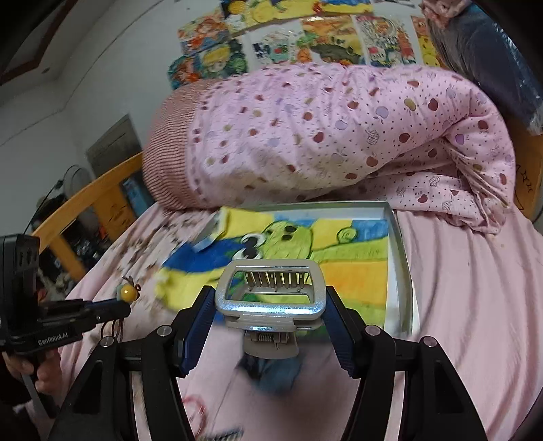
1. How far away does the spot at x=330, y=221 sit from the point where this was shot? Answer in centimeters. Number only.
36.0
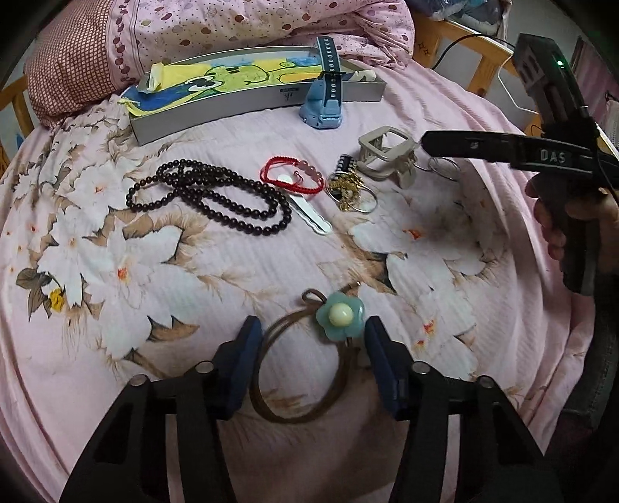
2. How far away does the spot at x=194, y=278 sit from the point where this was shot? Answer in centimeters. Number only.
12.2
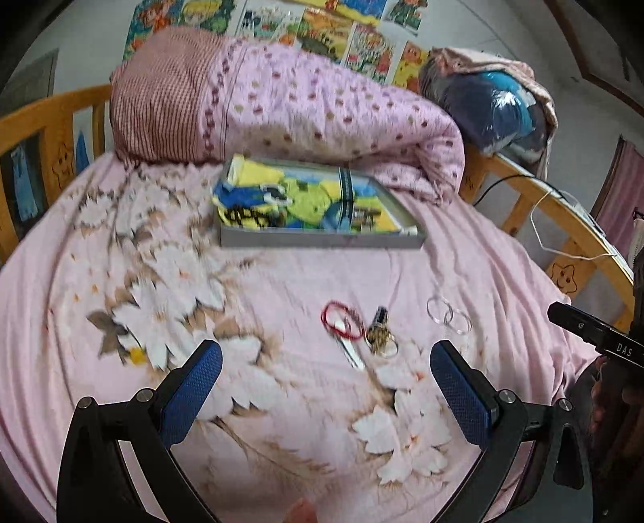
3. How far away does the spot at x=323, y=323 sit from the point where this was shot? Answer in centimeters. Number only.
25.2
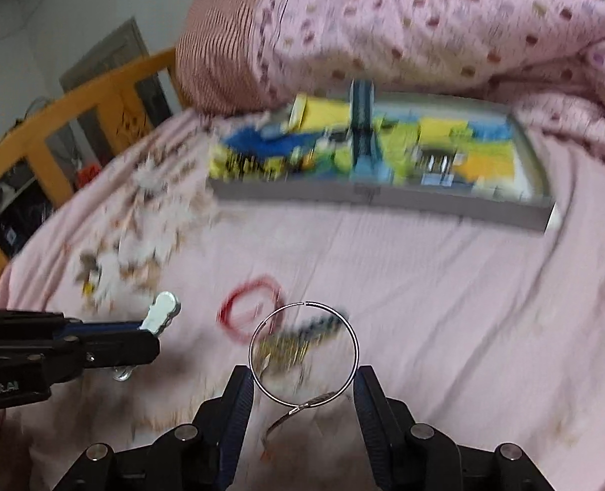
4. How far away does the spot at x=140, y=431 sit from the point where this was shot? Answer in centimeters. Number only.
14.9
